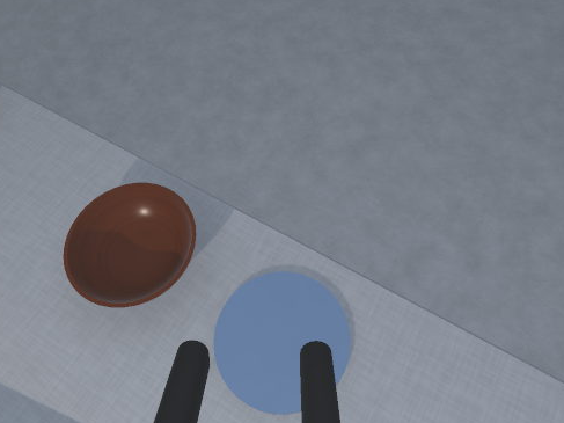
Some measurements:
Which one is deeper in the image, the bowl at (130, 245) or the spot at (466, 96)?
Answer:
The spot at (466, 96) is deeper.
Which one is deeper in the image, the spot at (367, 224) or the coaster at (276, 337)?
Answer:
The spot at (367, 224) is deeper.
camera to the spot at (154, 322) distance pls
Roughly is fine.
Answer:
Approximately 33 cm.
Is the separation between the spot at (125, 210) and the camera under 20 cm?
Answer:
no
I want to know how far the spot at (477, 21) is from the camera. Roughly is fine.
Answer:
I'd estimate 139 cm.
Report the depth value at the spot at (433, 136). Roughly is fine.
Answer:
About 122 cm.
